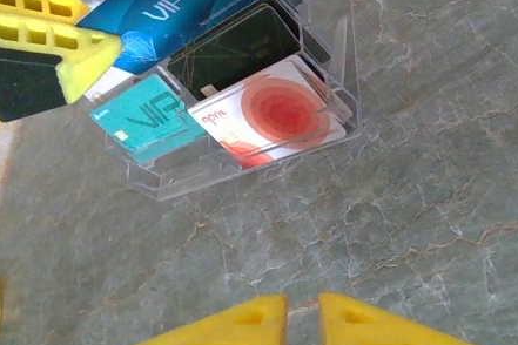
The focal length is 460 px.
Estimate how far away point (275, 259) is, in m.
0.281
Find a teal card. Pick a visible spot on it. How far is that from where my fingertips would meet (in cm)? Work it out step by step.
Where the fingertips would meet: at (305, 315), depth ~ 9.3 cm
Teal card: at (147, 124), depth ~ 33.1 cm
Ahead = object depth - fingertip depth = 33.1 - 9.3 = 23.8 cm
Right of the fingertips ~ -11.3 cm
Down from the fingertips ~ -4.8 cm
Total distance = sqrt(ahead**2 + right**2 + down**2) = sqrt(23.8**2 + (-11.3)**2 + (-4.8)**2) = 26.8 cm
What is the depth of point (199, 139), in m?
0.326
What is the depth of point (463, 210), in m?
0.215
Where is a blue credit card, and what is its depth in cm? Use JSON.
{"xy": [152, 19], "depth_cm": 23.1}
